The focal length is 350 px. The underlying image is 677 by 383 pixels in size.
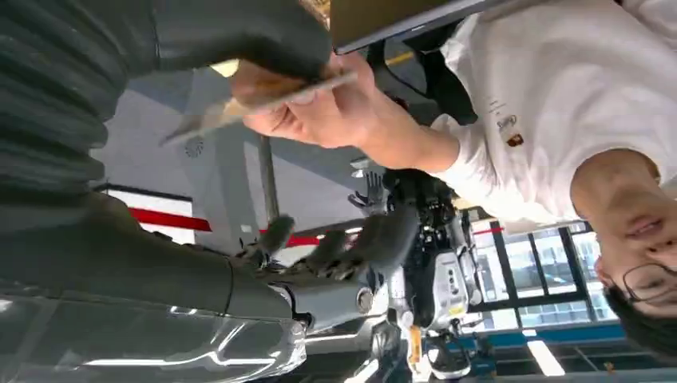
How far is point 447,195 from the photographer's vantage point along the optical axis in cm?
214.6

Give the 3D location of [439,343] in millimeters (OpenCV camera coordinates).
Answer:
(548, 816, 1876)

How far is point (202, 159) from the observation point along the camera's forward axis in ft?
4.39

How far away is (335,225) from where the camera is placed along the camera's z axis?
7.51 metres

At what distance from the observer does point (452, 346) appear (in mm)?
1880

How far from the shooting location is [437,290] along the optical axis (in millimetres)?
1810

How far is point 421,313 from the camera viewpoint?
1805mm

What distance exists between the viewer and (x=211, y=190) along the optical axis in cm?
130.4

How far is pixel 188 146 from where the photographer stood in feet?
4.49

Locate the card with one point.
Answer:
(265, 104)

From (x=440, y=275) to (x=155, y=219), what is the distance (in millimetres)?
1395

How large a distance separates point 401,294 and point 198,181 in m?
1.11

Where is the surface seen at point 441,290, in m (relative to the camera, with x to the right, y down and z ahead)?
(0.537, 0.509, 1.814)
